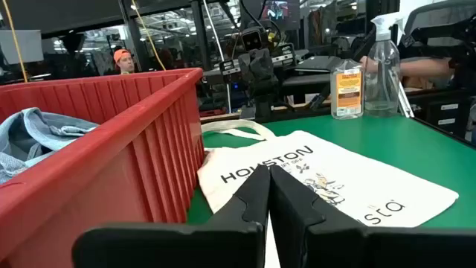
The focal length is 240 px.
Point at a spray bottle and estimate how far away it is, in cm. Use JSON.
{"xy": [382, 66], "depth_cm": 62.6}
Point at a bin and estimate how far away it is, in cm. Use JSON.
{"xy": [120, 177], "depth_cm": 18.6}
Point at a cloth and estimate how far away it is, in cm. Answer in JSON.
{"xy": [37, 132], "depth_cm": 34.0}
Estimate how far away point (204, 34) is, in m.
1.19
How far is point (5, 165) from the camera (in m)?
0.18
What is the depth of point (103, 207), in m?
0.16
